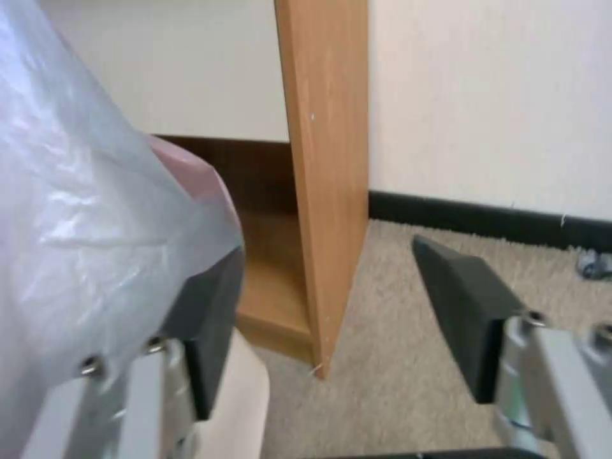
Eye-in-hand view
- Estimate the camera's range to the spot at <362, 298>.
A: 82.4 centimetres B: 36.8 centimetres C: 24.5 centimetres D: 55.0 centimetres
- D
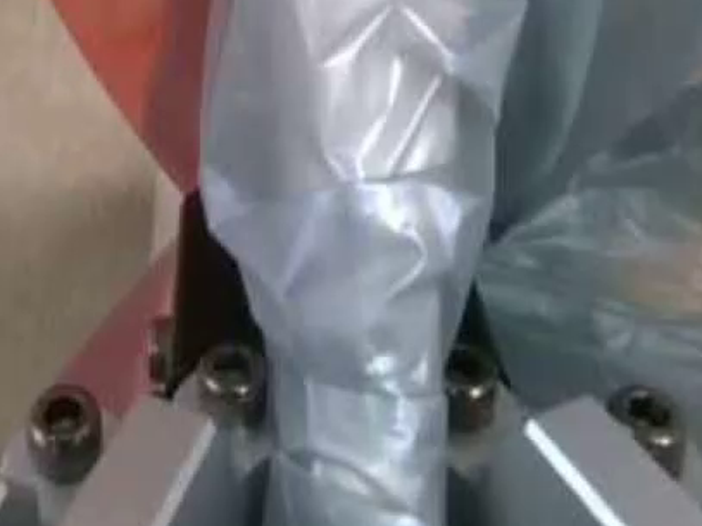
- Estimate the camera's range to the spot at <118, 518>.
A: 14.7 centimetres B: 4.2 centimetres C: 7.9 centimetres
- C
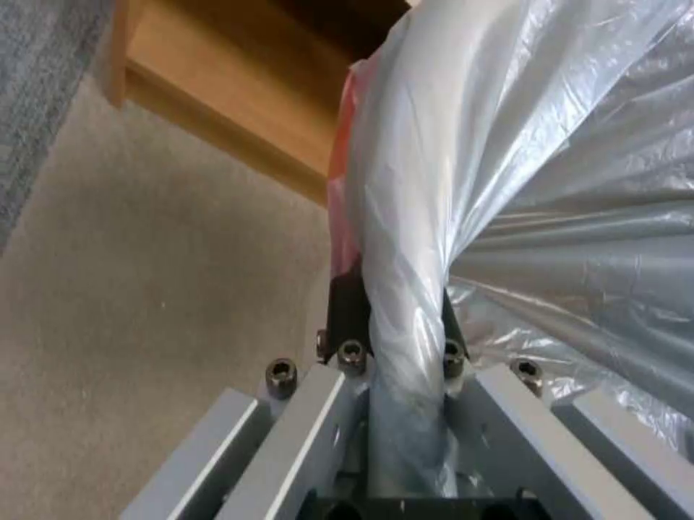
- Estimate the camera's range to the spot at <136, 68>.
A: 99.5 centimetres B: 161.2 centimetres C: 37.9 centimetres D: 61.4 centimetres
- C
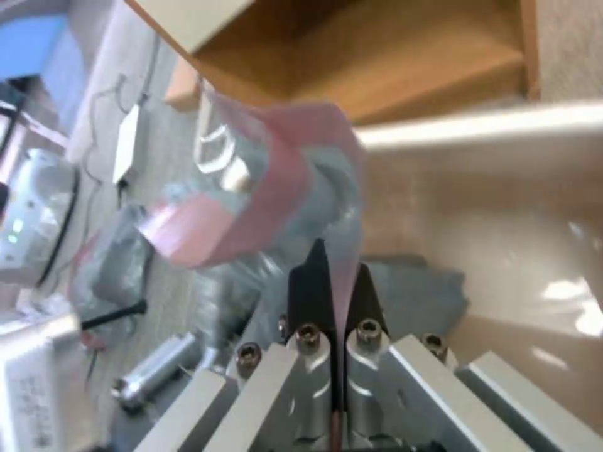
- Estimate the camera's range to the spot at <100, 53>.
A: 196.0 centimetres B: 393.0 centimetres C: 97.8 centimetres D: 48.8 centimetres
- A
